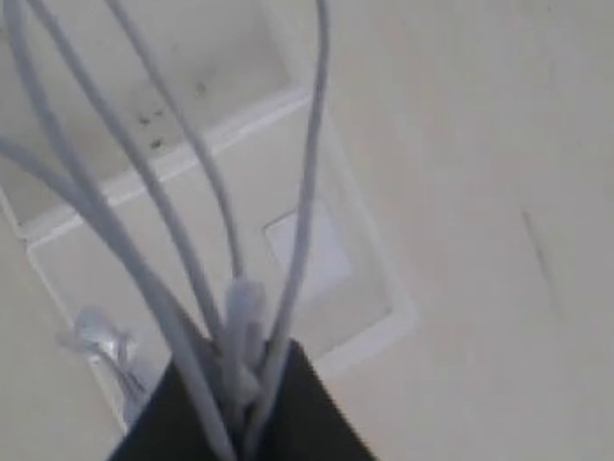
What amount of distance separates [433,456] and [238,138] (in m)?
0.144

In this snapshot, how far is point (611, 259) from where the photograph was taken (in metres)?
0.361

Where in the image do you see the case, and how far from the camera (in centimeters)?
(134, 6), 27.8 centimeters

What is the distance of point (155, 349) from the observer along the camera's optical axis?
0.295 m

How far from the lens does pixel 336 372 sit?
323 mm

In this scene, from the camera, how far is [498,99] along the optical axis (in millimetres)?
333

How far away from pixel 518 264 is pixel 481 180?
0.037 m

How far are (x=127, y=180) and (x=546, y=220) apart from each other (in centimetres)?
16.5

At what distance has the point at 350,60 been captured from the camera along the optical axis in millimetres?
309

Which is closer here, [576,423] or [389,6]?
[389,6]

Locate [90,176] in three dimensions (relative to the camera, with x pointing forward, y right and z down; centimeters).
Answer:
(28.0, -7.1, -1.7)

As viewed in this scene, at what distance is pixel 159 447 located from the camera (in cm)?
8.8

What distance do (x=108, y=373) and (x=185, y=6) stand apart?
12.6 cm

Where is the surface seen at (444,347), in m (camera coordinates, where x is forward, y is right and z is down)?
(0.338, 0.051, 0.044)

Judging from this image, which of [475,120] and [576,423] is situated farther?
[576,423]

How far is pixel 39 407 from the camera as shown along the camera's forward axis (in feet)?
0.937

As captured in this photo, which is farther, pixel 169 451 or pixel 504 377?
pixel 504 377

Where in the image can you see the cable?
[29,6]

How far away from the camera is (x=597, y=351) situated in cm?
36.5
